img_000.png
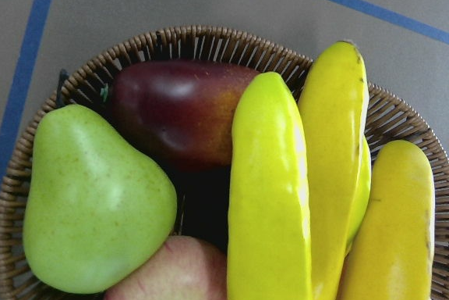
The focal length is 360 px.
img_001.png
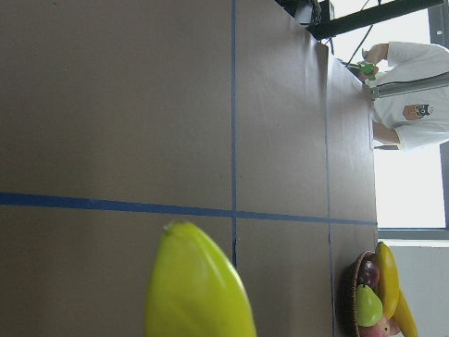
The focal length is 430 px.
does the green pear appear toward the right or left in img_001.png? right
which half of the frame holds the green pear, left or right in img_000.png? left
